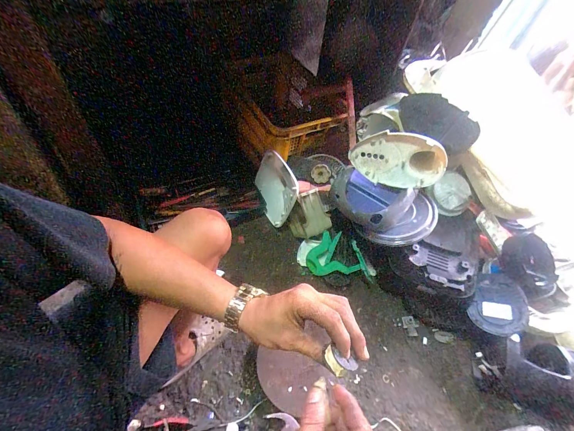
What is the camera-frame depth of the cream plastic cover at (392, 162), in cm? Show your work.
Edges: (348, 154), (447, 166)
Real size across the line of sight ≈ 29.2 cm
Apparent size = √((447 − 348)² + (166 − 154)²) = 100 px
Focal length ≈ 270 px
Depth = focal length × real size / apparent size = 270 × 29.2 / 100 = 78.8 cm
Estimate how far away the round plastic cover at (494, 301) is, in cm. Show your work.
Edges: (497, 272), (497, 336)
Real size across the line of sight ≈ 18.6 cm
Apparent size = 336 − 272 = 64 px
Depth = focal length × real size / apparent size = 270 × 18.6 / 64 = 78.5 cm
